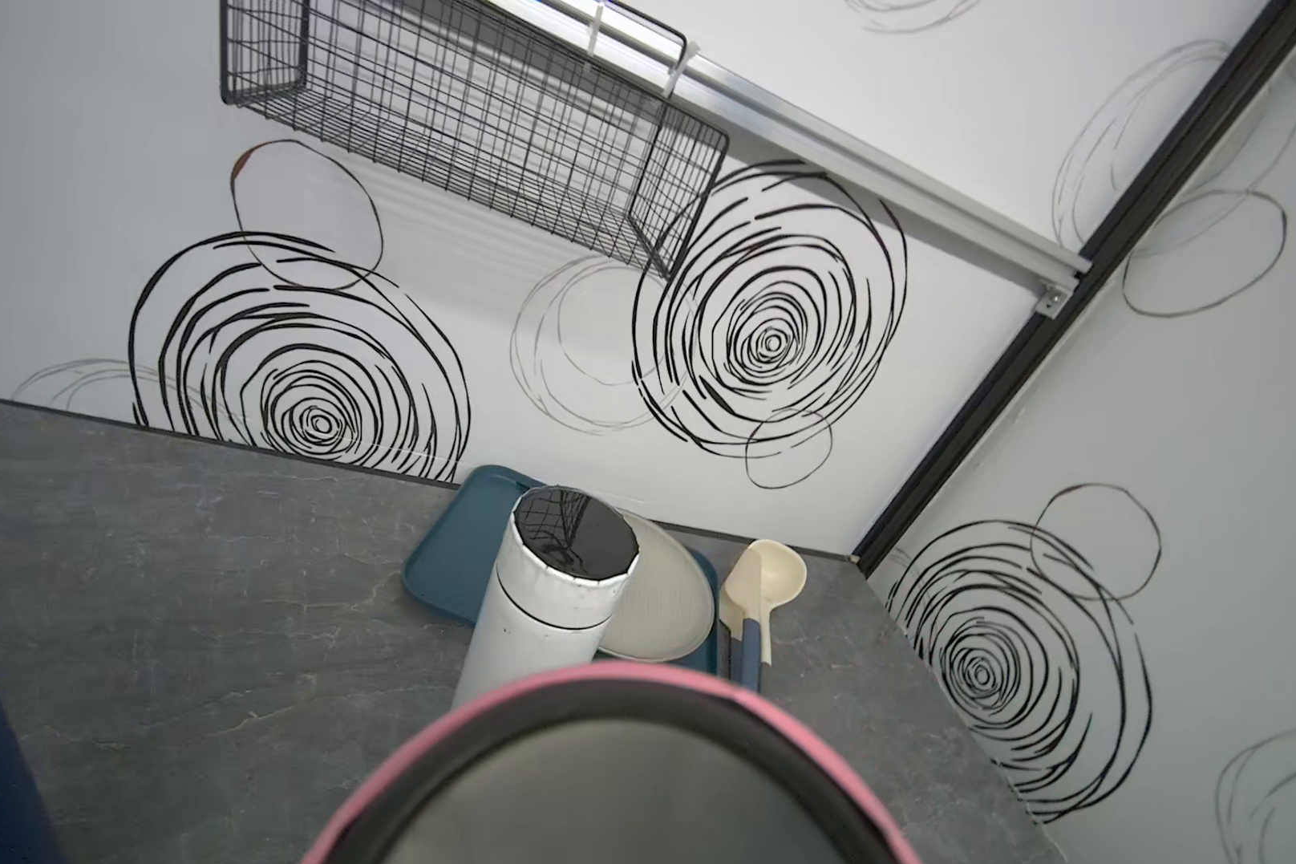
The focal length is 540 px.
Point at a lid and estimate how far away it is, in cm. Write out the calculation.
Location: (578, 536)
Endpoints: (516, 505), (632, 562)
Apparent size = sqrt((632 - 516)**2 + (562 - 505)**2) = 129 px
Physical size ~ 6.0 cm
Depth = focal length * physical size / apparent size = 540 * 6.0 / 129 = 25.1 cm
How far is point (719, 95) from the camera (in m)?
0.441
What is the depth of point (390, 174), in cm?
47.3
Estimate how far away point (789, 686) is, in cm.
55.2
